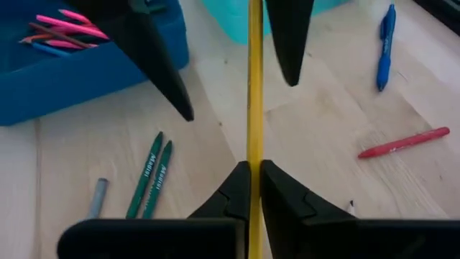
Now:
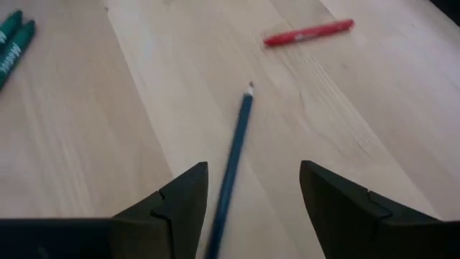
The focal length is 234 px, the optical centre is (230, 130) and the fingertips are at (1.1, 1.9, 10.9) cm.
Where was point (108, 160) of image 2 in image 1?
out of view
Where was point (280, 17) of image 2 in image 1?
[371, 124]
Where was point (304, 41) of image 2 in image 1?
[397, 150]
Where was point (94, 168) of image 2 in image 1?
out of view
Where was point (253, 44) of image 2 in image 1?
[348, 158]
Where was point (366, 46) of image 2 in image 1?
out of view
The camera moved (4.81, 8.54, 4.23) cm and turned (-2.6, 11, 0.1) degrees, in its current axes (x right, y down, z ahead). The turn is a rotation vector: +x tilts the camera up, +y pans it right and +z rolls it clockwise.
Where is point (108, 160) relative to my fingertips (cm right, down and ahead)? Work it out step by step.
Match in image 1: out of view, so can't triangulate
Estimated depth ≈ 14.3 cm
Right of the camera = (x − centre x) × depth / focal length = (108 − 230) × 14.3 / 234 = -7.5 cm
Down from the camera = (y − centre y) × depth / focal length = (160 − 130) × 14.3 / 234 = 1.8 cm
Offset = (right, down, depth) − fingertips = (-7.5, 1.8, 14.3) − (1.1, 1.9, 10.9) = (-8.6, -0.1, 3.4) cm
Would the fingertips close on that exact spot? no
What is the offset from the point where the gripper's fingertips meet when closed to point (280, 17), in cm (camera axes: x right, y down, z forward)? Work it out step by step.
Match in image 1: (371, 124)
Lens distortion: small
Corrected for the turn = (371, 124) rotated by (2.6, -11, -0.1) degrees = (316, 114)
Parallax in y = 114 − 17 = 97 px
Pixels from centre = 114 − 130 = -16 px
Depth = (focal length × move down − pixels from centre × move ahead) / parallax = (234 × 8.54 − (-16) × 4.23) / 97 = (1998.36 − (-67.68)) / 97 = 2066.04 / 97 = 21.3 cm
Right of the camera = (x − centre x) × depth / focal length = (280 − 230) × 21.3 / 234 = 4.6 cm
Down from the camera = (y − centre y) × depth / focal length = (17 − 130) × 21.3 / 234 = -10.3 cm
Offset = (right, down, depth) − fingertips = (4.6, -10.3, 21.3) − (1.1, 1.9, 10.9) = (3.5, -12.2, 10.4) cm
Would the fingertips close on that exact spot? no
